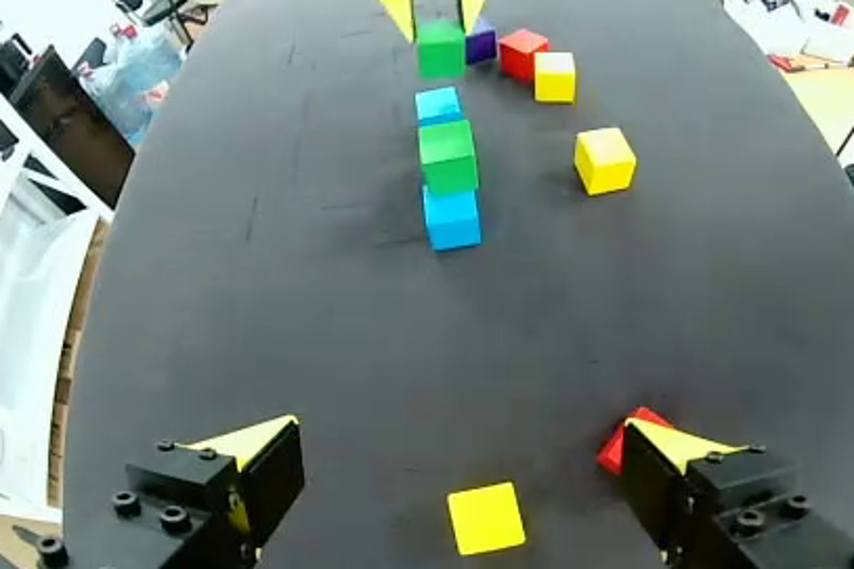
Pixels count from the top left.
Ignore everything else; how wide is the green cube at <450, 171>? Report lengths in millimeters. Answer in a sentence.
A grasp on the green cube at <450, 171> requires a jaw opening of about 30 millimeters.
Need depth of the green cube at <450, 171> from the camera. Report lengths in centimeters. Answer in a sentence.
The camera is separated from the green cube at <450, 171> by 24.2 centimeters.
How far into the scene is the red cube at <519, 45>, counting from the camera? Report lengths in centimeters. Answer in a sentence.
The range from the camera to the red cube at <519, 45> is 32.7 centimeters.
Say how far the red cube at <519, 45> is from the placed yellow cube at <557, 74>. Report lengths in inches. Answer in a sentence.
The distance of the red cube at <519, 45> from the placed yellow cube at <557, 74> is about 1.9 inches.
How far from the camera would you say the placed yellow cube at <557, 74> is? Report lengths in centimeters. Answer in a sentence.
The range from the camera to the placed yellow cube at <557, 74> is 30.6 centimeters.
